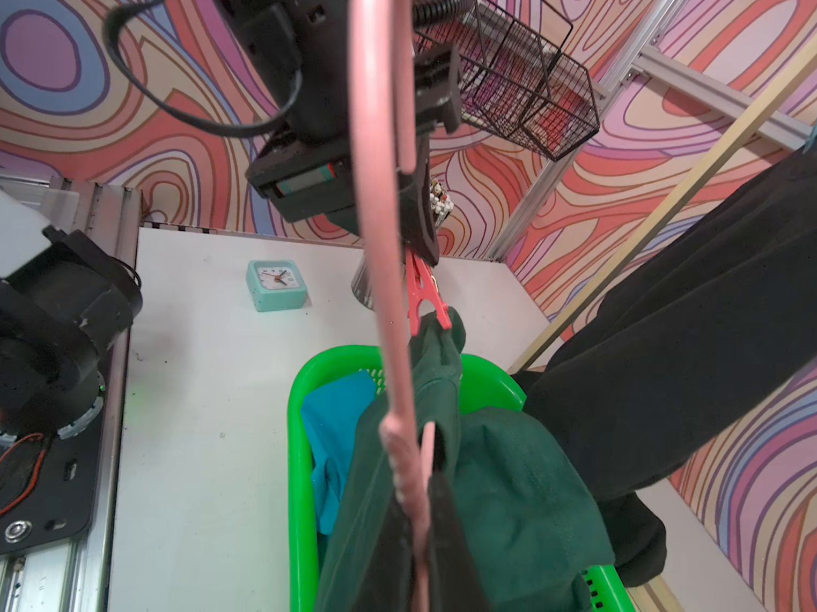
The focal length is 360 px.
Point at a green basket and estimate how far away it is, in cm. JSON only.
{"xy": [490, 387], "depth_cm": 43.2}
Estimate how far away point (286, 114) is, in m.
0.156
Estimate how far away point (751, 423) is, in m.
0.548
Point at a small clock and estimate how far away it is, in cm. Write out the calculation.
Position in the image: (278, 291)
Edge pixels: (274, 260), (279, 310)
Size in pixels = √((279 − 274)² + (310 − 260)²) = 50 px
Actual size ≈ 6.3 cm
Distance from the camera = focal length × actual size / size in pixels = 360 × 6.3 / 50 = 45.4 cm
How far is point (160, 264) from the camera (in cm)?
43.7
